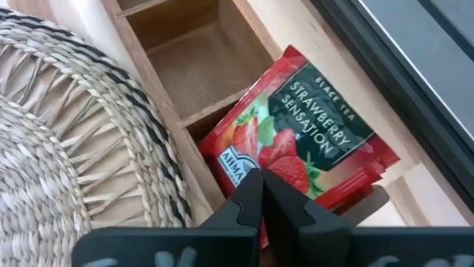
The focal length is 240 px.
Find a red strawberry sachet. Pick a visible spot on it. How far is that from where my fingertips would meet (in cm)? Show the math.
Where the fingertips would meet: at (261, 176), depth ≈ 10.9 cm
Red strawberry sachet: at (292, 132), depth ≈ 11.2 cm
Ahead = object depth − fingertip depth = 11.2 − 10.9 = 0.3 cm
Right of the fingertips ≈ 1.4 cm
Down from the fingertips ≈ -2.0 cm
Total distance = √(ahead² + right² + down²) = √(0.3² + 1.4² + (-2.0)²) = 2.5 cm
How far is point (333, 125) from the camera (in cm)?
10.6
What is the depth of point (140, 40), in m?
0.158
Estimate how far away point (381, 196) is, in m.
0.105
